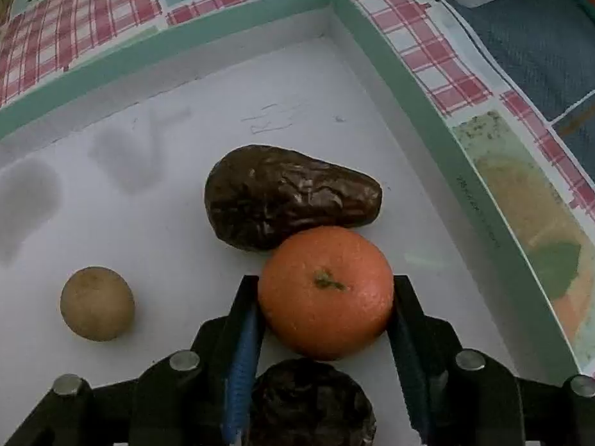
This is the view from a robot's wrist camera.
(1) Which has fewer pixel columns between it and the image's left edge: the small brown round fruit at [97, 303] or the dark avocado?
Solution: the small brown round fruit
(2) To crop the dark avocado out of this picture while leaving the small brown round fruit at [97, 303] in, which edge, left or right, should the crop come from?
Solution: right
(3) Trimming the image from the bottom edge upward, which of the dark avocado or the small brown round fruit at [97, 303] stays visible longer?
Solution: the dark avocado
